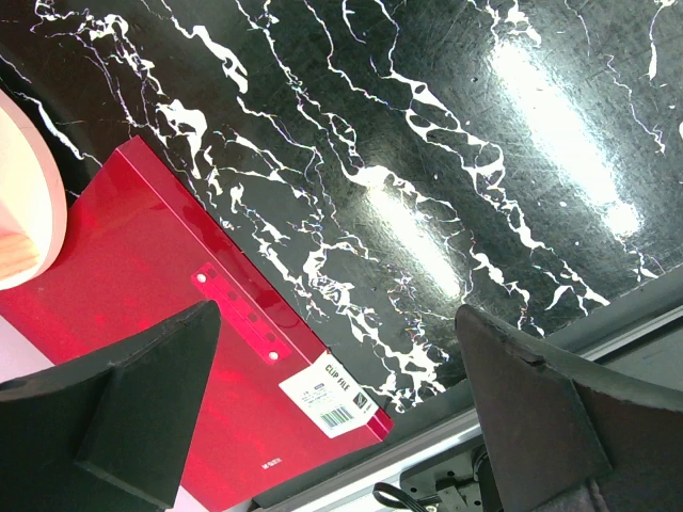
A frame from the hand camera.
> Tell which is farther away: pixel (x=321, y=41) or pixel (x=337, y=301). Reply in plain English.
Between pixel (x=321, y=41) and pixel (x=337, y=301), the object deeper in the scene is pixel (x=337, y=301).
> Work out how far pixel (x=403, y=478) is from the camera's viewpoint. Reply in plain English.
Seen from the camera, pixel (x=403, y=478) lies at a depth of 38 cm.
> I'm wondering how far pixel (x=279, y=21) is from pixel (x=650, y=321). Reply in plain English.
The straight-line distance between pixel (x=650, y=321) and pixel (x=279, y=21) is 33 cm.
> For this image, determine the depth of pixel (x=324, y=203). Reply in plain English.
Pixel (x=324, y=203) sits 30 cm from the camera.
> How far is pixel (x=544, y=249) away from pixel (x=403, y=478)? Reply in plain English.
In the real scene, pixel (x=544, y=249) and pixel (x=403, y=478) are separated by 24 cm, point to point.
> Quick one: depth of pixel (x=544, y=249)? Reply in plain English.
Relative to the camera, pixel (x=544, y=249) sits at a depth of 29 cm.
